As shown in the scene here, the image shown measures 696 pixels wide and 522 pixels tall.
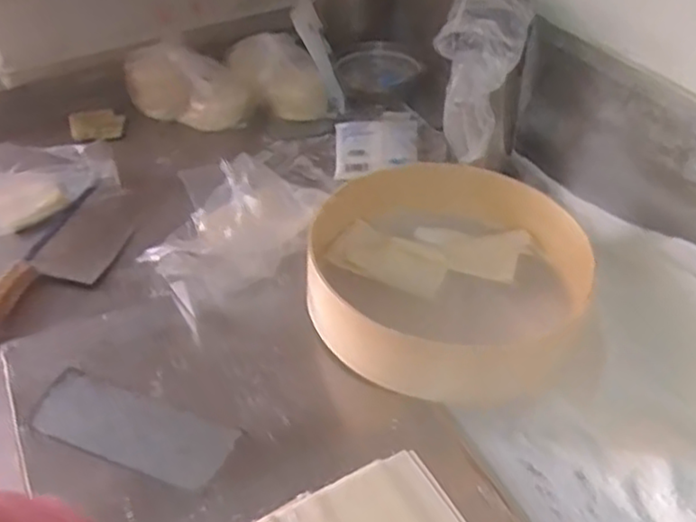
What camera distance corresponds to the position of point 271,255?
0.810m

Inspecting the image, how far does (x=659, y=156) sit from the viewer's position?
804 mm

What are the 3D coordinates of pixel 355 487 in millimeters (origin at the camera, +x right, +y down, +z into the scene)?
(7, 190, 599)

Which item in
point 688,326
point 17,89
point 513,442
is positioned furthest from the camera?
point 17,89

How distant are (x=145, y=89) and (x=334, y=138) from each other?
0.965 feet

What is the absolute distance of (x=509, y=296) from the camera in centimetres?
78.4

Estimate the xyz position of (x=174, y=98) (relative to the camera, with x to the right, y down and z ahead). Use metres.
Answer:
(-0.262, -0.245, 1.123)

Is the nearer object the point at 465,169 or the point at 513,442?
the point at 513,442

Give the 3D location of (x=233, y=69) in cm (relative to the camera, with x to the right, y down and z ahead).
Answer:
(-16.6, -27.9, 108.0)

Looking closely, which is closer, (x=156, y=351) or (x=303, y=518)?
(x=303, y=518)

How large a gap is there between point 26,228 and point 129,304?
18.5cm

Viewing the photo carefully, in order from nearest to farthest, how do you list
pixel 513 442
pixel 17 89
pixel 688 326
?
pixel 513 442, pixel 688 326, pixel 17 89

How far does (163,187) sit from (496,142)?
1.445ft

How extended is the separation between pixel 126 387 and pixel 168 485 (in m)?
0.124

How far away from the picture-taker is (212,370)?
699 millimetres

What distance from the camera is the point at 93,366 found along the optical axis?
2.323 feet

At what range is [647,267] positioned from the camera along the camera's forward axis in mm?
802

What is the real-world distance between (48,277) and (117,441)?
246mm

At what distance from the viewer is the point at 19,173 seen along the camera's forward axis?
87.2 centimetres

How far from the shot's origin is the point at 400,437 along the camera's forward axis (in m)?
0.638

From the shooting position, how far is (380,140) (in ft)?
3.374

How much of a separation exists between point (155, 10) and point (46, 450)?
2.341 ft

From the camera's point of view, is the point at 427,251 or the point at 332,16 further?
the point at 332,16
